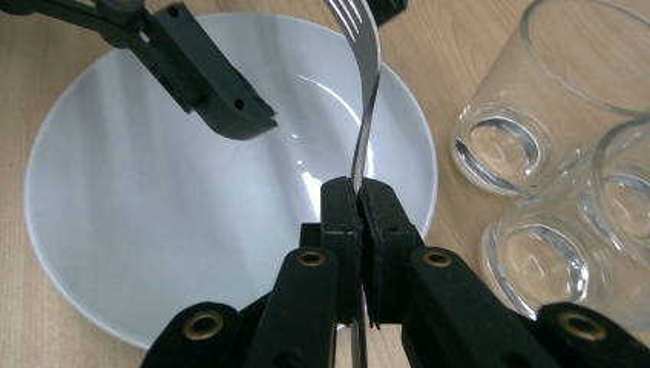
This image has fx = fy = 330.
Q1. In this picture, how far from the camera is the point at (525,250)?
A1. Around 18 centimeters.

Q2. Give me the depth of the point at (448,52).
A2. Roughly 25 centimeters from the viewpoint.

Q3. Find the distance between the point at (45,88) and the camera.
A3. The camera is 20 centimeters from the point at (45,88).

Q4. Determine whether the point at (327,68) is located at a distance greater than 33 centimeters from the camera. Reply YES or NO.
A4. NO

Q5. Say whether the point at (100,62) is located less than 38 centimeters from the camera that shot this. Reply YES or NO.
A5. YES

